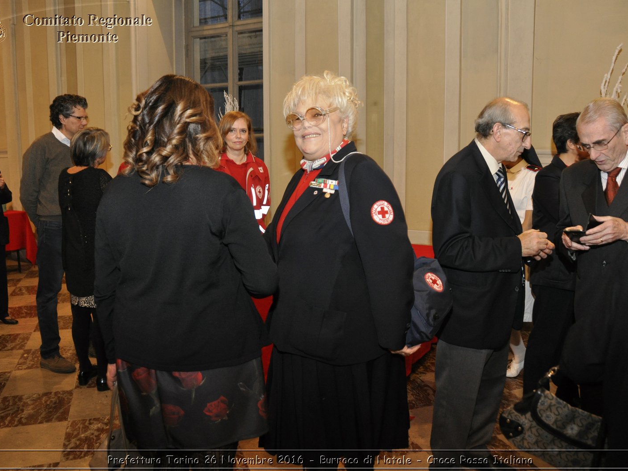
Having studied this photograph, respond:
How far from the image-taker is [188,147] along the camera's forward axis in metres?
1.57

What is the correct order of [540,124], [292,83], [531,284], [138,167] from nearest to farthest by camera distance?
[138,167], [531,284], [540,124], [292,83]

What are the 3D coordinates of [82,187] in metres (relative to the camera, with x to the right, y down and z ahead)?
(-1.40, -0.29, 3.12)

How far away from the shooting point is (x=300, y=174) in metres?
2.04

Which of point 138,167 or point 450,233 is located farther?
point 450,233

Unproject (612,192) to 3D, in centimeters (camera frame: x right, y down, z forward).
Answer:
(120, -17, 205)

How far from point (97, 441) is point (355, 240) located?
2.04 m

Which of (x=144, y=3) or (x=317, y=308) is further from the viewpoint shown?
(x=144, y=3)

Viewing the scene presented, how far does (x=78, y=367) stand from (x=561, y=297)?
3390mm

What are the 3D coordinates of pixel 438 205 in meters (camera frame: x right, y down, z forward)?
(0.54, -0.13, 2.19)

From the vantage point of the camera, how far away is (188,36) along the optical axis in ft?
22.5

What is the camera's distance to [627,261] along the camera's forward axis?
152 cm

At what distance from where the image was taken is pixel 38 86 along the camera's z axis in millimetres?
7213

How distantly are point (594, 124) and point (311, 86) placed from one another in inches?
44.1

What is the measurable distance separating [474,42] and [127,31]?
4.38 m

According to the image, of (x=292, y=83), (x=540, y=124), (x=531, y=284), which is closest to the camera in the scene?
(x=531, y=284)

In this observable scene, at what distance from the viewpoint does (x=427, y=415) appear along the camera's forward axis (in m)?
3.05

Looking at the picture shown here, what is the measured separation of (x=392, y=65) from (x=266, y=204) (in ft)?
6.24

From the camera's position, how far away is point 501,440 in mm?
2756

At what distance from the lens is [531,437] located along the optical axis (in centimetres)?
170

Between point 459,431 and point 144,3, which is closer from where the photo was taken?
point 459,431

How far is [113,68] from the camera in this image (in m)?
6.60

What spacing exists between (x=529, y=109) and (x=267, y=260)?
3.67 metres
